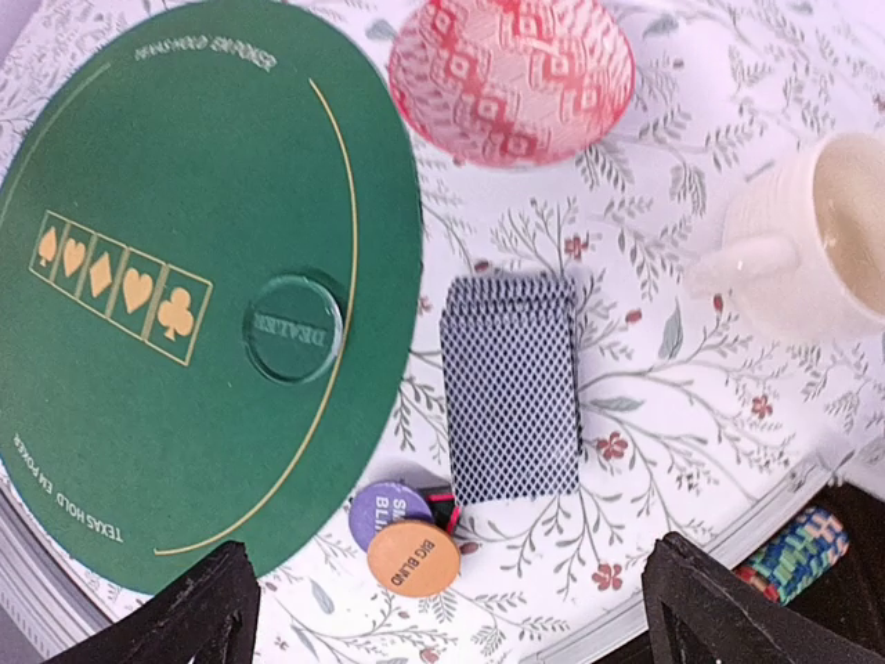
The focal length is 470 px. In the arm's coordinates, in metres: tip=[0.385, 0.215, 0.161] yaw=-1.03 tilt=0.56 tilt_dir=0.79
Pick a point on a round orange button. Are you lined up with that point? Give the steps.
Round orange button: pixel (412, 556)
Where the gripper would land: (489, 465)
Gap right in the image ≈ -0.040 m
Gap up in the image ≈ -0.052 m
Image right, in the arm's axes = (cos(yaw), sin(yaw)) = (cos(-1.03), sin(-1.03)) = (0.515, -0.857)
Image up, in the arm's axes = (-sin(yaw), cos(yaw)) = (0.857, 0.515)
Move = gap right × image right + gap up × image up = -0.040 × (0.515, -0.857) + (-0.052) × (0.857, 0.515) = (-0.065, 0.007) m
Target = tip + move = (0.385, 0.215) + (-0.065, 0.007) = (0.320, 0.222) m
Length of the move = √((-0.065)² + 0.007²) = 0.065 m
Lined up (within 0.02 m)? 0.065 ≥ 0.02, so no
